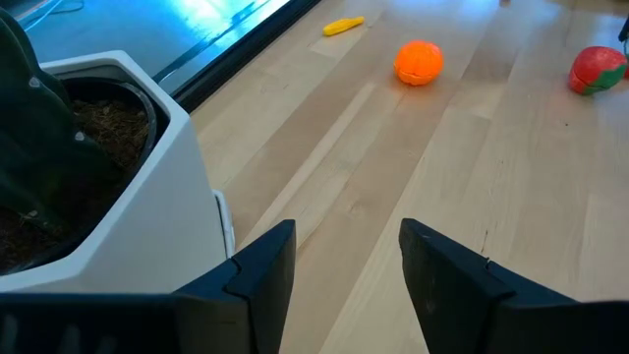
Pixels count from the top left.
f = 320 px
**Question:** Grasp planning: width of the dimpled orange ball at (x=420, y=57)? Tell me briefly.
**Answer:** About 2.0 inches.

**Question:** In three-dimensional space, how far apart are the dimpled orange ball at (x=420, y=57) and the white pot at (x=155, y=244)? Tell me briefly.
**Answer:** Around 12.6 inches.

